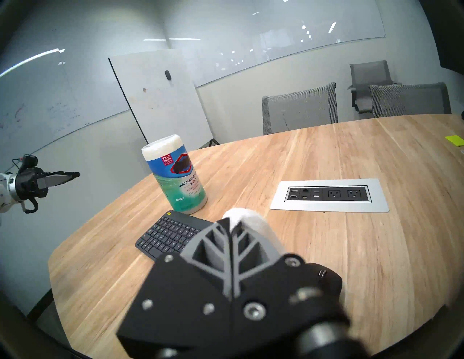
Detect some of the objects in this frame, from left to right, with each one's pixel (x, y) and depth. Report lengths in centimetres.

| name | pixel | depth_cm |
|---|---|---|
| white board | [157, 87] | 215.0 |
| disinfecting wipes canister | [167, 158] | 42.6 |
| black keyboard | [171, 234] | 41.9 |
| white board | [217, 40] | 235.4 |
| gray mesh chair | [317, 106] | 91.5 |
| gray mesh chair | [363, 75] | 169.9 |
| table power outlet panel | [365, 195] | 34.9 |

